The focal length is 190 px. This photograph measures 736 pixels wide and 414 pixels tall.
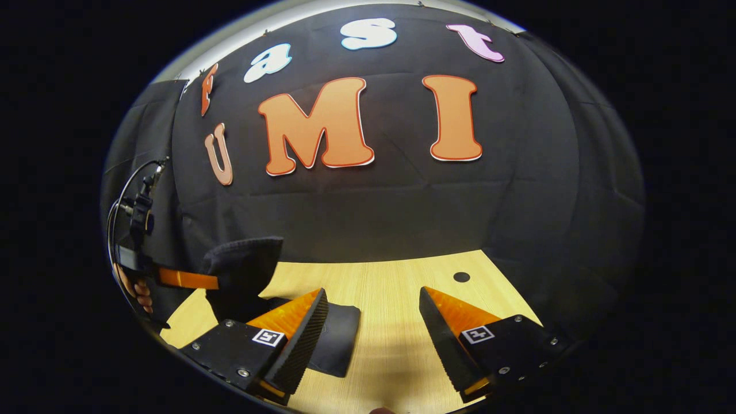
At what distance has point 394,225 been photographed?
1.860 ft

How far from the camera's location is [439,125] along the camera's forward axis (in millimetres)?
429

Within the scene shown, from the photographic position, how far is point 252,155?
1.722 feet

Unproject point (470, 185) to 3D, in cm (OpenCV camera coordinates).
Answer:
(30.9, -9.2, 49.2)

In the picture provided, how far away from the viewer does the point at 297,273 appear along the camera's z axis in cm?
60.5

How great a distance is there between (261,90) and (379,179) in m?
0.56

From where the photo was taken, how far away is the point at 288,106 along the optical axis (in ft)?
1.45

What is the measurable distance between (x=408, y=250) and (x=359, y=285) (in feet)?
0.70

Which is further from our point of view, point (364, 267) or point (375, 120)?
point (364, 267)

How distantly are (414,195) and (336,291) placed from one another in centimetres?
39.3

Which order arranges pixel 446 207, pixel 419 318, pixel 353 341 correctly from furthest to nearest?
pixel 446 207 → pixel 419 318 → pixel 353 341

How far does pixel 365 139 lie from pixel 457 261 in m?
0.53

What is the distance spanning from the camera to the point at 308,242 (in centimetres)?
63.7

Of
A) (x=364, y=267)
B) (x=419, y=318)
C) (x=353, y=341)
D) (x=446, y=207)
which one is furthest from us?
(x=364, y=267)

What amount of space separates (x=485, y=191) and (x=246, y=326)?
2.062 ft

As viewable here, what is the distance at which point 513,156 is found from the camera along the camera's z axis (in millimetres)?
430

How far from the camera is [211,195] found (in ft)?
2.03

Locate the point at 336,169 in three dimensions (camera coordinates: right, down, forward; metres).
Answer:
(-0.095, -0.139, 0.515)

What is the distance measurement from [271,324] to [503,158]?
0.66 meters

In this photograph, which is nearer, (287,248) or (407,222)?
(407,222)

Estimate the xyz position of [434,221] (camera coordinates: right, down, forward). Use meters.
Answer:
(0.208, 0.034, 0.550)

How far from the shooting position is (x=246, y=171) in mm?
552
